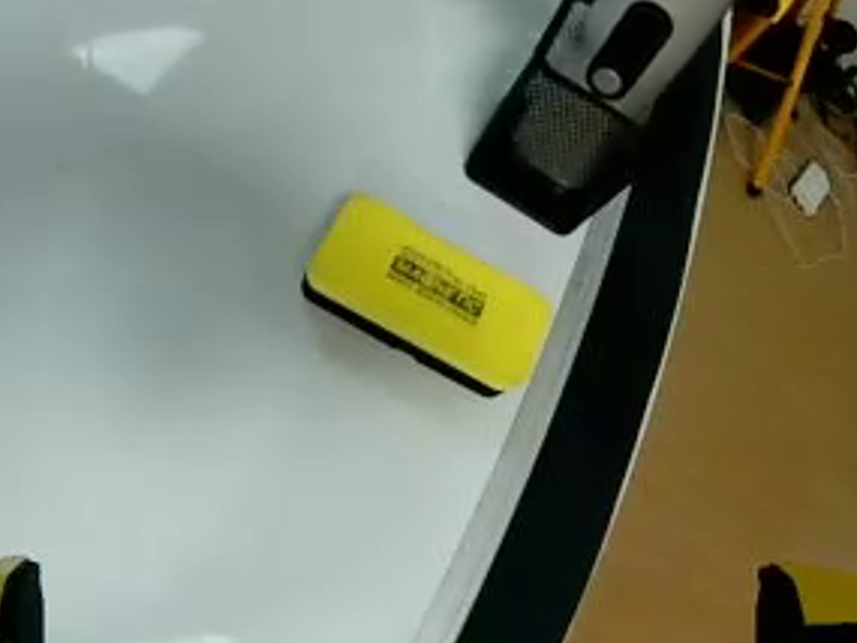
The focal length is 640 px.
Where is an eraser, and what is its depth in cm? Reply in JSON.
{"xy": [428, 289], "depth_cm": 28.1}
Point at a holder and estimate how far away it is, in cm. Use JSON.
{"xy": [545, 142], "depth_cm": 28.8}
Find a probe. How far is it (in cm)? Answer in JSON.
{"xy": [632, 13], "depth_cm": 22.2}
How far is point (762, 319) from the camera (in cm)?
144.2
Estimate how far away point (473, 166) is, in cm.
33.9
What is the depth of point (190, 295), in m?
0.276
